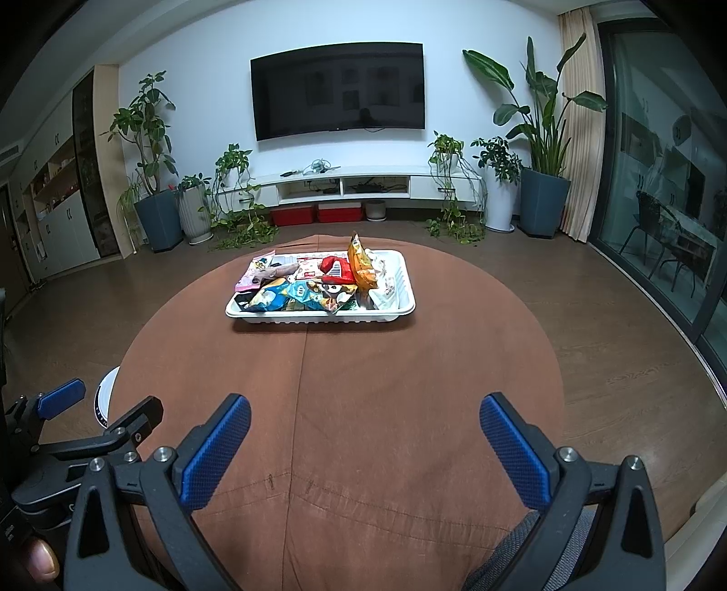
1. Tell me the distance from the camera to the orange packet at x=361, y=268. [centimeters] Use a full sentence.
Relative to the camera, the orange packet at x=361, y=268 sits at a depth of 39.7 cm.
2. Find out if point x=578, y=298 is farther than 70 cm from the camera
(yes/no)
Yes
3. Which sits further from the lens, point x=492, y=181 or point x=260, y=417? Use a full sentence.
For point x=260, y=417 versus point x=492, y=181, the deeper object is point x=492, y=181.
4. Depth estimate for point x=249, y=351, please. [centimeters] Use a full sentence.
The estimated depth of point x=249, y=351 from the camera is 34.9 cm.
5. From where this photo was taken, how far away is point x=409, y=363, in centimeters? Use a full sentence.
The camera is separated from point x=409, y=363 by 31.9 cm.
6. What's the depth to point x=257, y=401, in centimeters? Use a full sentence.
The distance from the camera to point x=257, y=401 is 28.4 cm.
